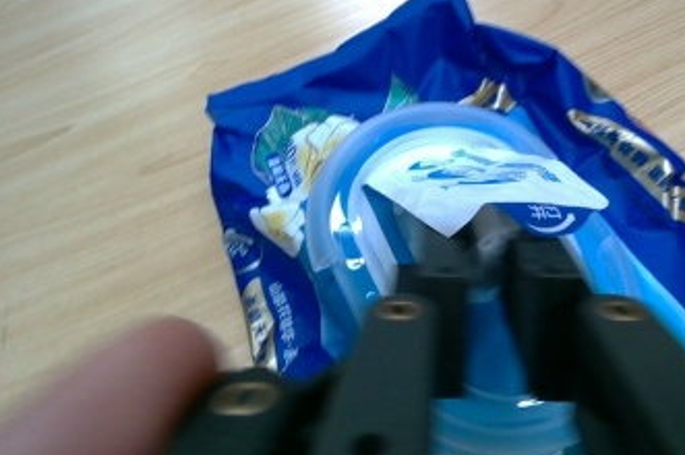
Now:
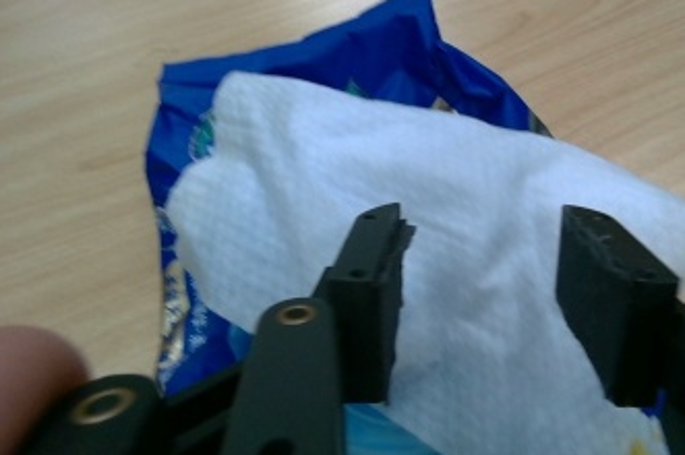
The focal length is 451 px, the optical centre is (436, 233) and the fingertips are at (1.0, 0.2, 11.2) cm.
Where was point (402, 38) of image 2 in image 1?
[439, 25]
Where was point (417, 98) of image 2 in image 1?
[462, 82]
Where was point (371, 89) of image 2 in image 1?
[415, 81]
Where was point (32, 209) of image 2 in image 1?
[102, 210]
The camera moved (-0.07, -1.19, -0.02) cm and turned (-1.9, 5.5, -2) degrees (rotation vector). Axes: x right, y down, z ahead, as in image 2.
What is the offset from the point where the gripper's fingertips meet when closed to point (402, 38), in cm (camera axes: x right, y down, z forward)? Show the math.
In image 1: (439, 25)
Lens distortion: small
Corrected for the turn = (439, 25) rotated by (1.9, -5.5, 2) degrees = (403, 5)
Disparity in y = 5 − 38 = -33 px
Pixels from centre = 5 − 233 = -228 px
Depth = (focal length × move down − pixels from centre × move ahead) ÷ disparity = (451 × (-1.19) − (-228) × (-0.02)) ÷ (-33) = (-536.69 − 4.56) ÷ (-33) = -541.25 ÷ (-33) = 16.4 cm
Right of the camera = (x − centre x) × depth ÷ focal length = (402 − 436) × 16.4 ÷ 451 = -1.2 cm
Down from the camera = (y − centre y) × depth ÷ focal length = (38 − 233) × 16.4 ÷ 451 = -7.1 cm
From the fingertips = (right, down, depth) − fingertips = (-1.2, -7.1, 16.4) − (1.0, 0.2, 11.2) = (-2.2, -7.3, 5.2) cm
Between the fingers? no
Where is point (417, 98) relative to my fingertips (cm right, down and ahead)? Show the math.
In image 1: (462, 82)
Lens distortion: small
Corrected for the turn = (462, 82) rotated by (1.9, -5.5, 2) degrees = (424, 66)
Disparity in y = 66 − 98 = -32 px
Pixels from centre = 66 − 233 = -167 px
Depth = (focal length × move down − pixels from centre × move ahead) ÷ disparity = (451 × (-1.19) − (-167) × (-0.02)) ÷ (-32) = (-536.69 − 3.34) ÷ (-32) = -540.03 ÷ (-32) = 16.9 cm
Right of the camera = (x − centre x) × depth ÷ focal length = (417 − 436) × 16.9 ÷ 451 = -0.7 cm
Down from the camera = (y − centre y) × depth ÷ focal length = (98 − 233) × 16.9 ÷ 451 = -5.1 cm
From the fingertips = (right, down, depth) − fingertips = (-0.7, -5.1, 16.9) − (1.0, 0.2, 11.2) = (-1.7, -5.3, 5.7) cm
Between the fingers? no
